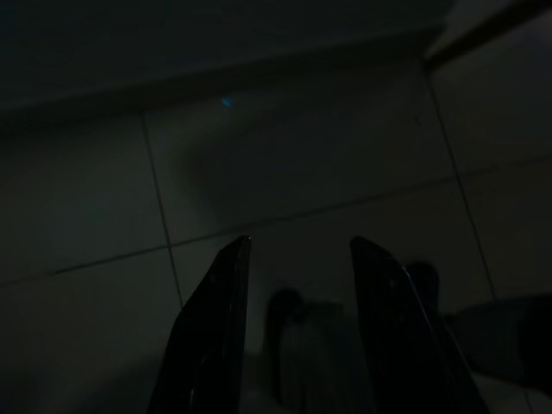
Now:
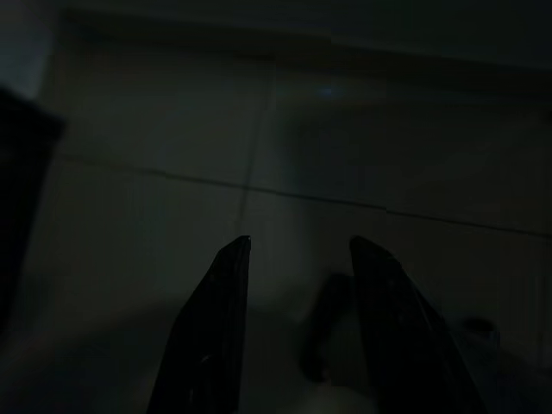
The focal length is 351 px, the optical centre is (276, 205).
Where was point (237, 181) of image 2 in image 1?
[157, 242]
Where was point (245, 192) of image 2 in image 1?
[169, 250]
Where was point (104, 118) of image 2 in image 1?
out of view
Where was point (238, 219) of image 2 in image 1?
[173, 281]
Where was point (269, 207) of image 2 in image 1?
[200, 255]
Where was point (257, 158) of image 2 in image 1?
[168, 210]
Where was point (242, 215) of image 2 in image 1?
[176, 274]
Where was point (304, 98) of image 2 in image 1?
[193, 131]
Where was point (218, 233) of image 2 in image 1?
[158, 303]
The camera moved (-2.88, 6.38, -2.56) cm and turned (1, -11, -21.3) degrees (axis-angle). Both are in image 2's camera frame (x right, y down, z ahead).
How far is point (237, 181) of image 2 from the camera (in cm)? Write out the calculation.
Match in image 1: (157, 242)
Lens distortion: small
Without the rotation = (157, 242) rotated by (-1, 11, 21.3) degrees = (221, 215)
Disparity in y = 215 − 181 = 34 px
Pixels from centre = 215 − 205 = 10 px
Depth = (focal length × move down − pixels from centre × move ahead) / disparity = (351 × 6.38 − 10 × (-2.56)) / 34 = (2239.38 − (-25.6)) / 34 = 2264.98 / 34 = 66.6 cm
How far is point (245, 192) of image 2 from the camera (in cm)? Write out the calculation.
Match in image 1: (169, 250)
Lens distortion: small
Without the rotation = (169, 250) rotated by (-1, 11, 21.3) degrees = (228, 226)
Disparity in y = 226 − 192 = 34 px
Pixels from centre = 226 − 205 = 21 px
Depth = (focal length × move down − pixels from centre × move ahead) / disparity = (351 × 6.38 − 21 × (-2.56)) / 34 = (2239.38 − (-53.76)) / 34 = 2293.14 / 34 = 67.4 cm
